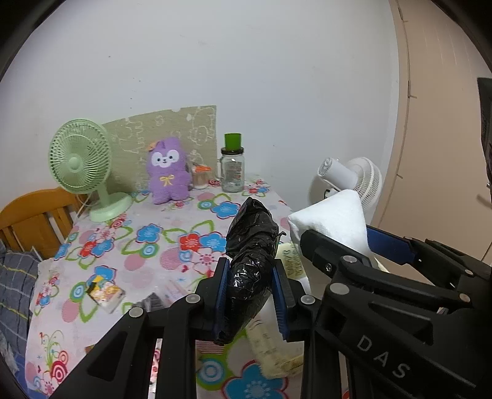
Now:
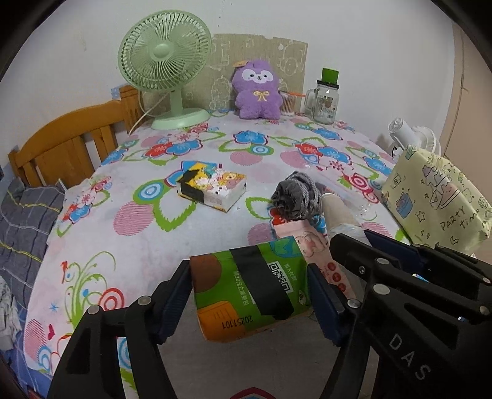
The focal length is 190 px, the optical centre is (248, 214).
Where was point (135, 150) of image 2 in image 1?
[74, 246]
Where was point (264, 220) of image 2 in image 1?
hidden
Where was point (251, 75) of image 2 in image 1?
[158, 159]
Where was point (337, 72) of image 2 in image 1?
[239, 135]
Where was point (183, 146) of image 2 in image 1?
[102, 246]
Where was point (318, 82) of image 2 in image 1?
[222, 151]
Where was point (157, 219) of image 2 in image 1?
[80, 313]
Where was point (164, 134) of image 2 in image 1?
[95, 228]
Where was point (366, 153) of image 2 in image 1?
hidden
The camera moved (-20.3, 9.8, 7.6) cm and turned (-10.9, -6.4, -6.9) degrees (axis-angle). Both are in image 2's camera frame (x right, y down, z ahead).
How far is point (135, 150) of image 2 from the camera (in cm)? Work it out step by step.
Same point in image 1: (74, 246)
Lens distortion: too large to triangulate
Estimated depth ≈ 33.6 cm
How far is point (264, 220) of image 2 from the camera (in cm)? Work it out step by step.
Same point in image 1: hidden, so can't triangulate
Estimated depth ≈ 20.1 cm
